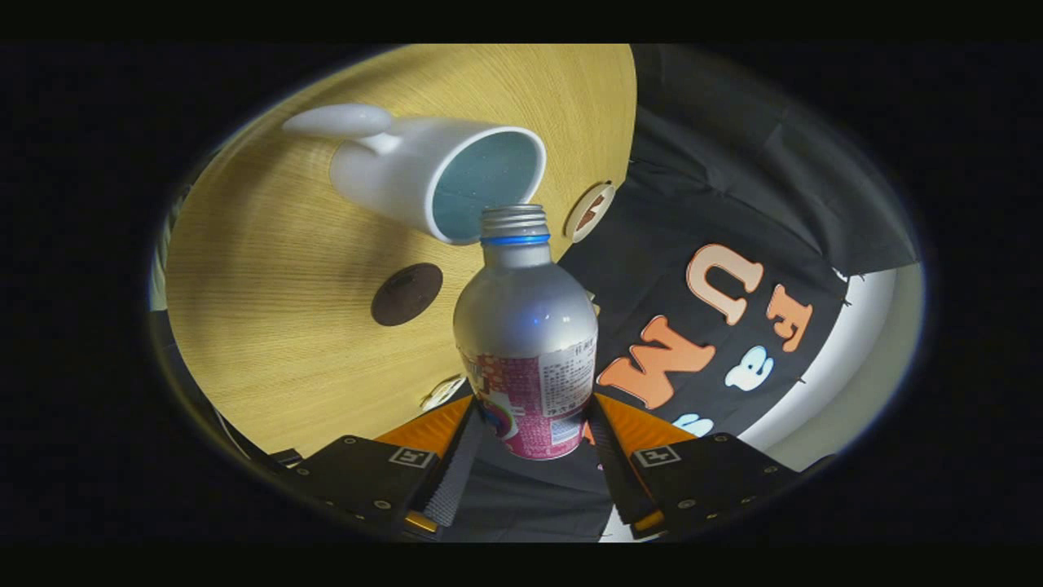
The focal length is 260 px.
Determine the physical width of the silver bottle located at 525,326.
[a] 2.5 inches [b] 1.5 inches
[a] 2.5 inches
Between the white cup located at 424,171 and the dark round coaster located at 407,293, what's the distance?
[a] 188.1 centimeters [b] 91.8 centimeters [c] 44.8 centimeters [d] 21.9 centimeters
[d] 21.9 centimeters
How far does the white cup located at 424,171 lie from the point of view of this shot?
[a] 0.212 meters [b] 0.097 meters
[b] 0.097 meters
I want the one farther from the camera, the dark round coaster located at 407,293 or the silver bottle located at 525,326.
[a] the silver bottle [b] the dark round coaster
[b] the dark round coaster
